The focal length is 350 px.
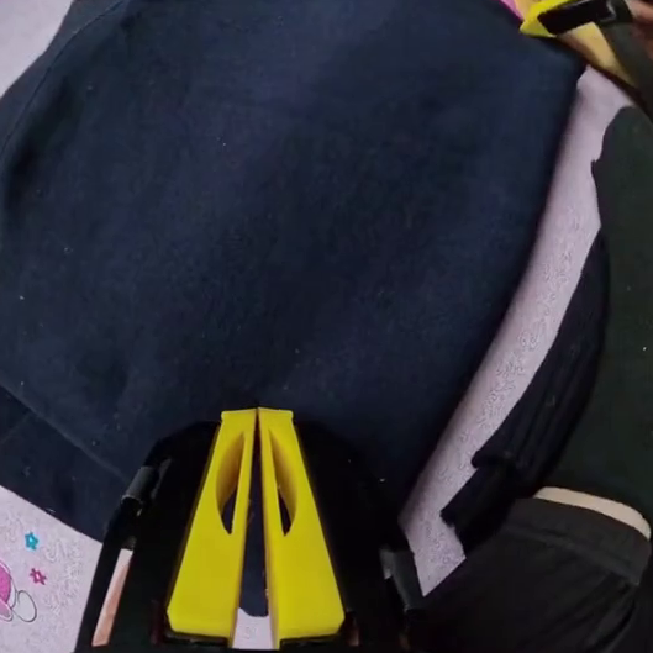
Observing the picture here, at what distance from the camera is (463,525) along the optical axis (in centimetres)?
21.6

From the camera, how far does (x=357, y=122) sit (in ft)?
0.781

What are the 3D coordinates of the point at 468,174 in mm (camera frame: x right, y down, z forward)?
(106, -113, 243)

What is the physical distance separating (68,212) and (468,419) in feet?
1.089

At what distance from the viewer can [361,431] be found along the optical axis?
0.209 metres

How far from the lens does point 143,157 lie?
0.739 ft

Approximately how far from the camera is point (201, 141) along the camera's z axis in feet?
0.755

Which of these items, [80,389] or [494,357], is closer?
[80,389]

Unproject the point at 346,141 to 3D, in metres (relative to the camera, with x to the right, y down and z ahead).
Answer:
(0.019, -0.130, 0.236)

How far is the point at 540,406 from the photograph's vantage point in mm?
227

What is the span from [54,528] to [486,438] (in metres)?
0.361

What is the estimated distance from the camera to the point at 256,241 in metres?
0.221

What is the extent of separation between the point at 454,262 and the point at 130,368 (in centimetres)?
22.6

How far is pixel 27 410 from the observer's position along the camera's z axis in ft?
0.641

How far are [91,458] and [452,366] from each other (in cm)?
25.8

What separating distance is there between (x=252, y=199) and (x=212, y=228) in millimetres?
32

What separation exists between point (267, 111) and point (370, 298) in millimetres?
155

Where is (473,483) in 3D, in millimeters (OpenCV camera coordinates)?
(112, 105, 228)

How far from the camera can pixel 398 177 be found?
9.28 inches
